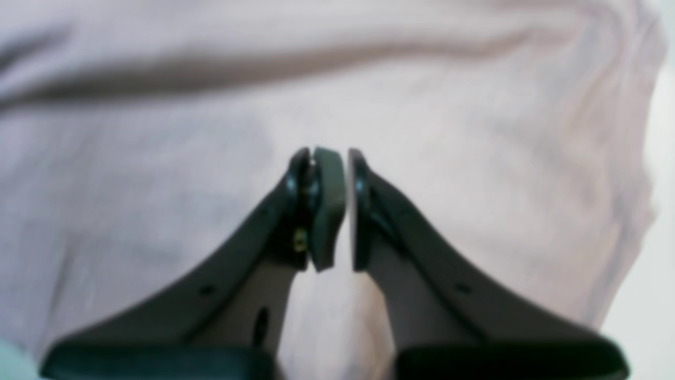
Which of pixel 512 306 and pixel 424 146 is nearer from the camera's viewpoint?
pixel 512 306

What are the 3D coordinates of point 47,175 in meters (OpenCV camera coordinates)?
(-0.164, -0.008, 0.160)

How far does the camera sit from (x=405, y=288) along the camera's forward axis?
0.235 feet

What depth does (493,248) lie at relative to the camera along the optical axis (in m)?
0.172

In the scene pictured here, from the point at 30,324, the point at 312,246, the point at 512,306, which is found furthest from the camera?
the point at 30,324

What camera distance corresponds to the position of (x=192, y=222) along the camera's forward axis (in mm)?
164

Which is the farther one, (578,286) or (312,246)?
(578,286)

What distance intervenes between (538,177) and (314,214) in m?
0.155

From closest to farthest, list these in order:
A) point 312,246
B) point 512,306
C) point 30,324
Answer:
point 512,306 < point 312,246 < point 30,324

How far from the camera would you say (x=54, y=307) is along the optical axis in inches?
6.26

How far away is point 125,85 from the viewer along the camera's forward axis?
0.538 ft

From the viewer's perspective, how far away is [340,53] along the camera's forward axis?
17.2 centimetres

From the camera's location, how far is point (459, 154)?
0.568 ft

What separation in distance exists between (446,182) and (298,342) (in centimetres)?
12.7

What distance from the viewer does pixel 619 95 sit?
0.180 meters

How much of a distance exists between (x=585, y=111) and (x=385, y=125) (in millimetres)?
127

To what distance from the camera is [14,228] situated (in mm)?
159

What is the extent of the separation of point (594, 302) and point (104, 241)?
29.1cm

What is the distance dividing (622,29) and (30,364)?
1.348 ft

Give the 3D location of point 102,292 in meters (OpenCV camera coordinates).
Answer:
(-0.133, 0.057, 0.160)

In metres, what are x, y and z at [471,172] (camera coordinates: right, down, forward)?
(0.080, -0.011, 0.173)

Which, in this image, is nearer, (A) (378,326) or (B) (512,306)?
(B) (512,306)

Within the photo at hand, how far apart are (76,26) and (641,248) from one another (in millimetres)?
364
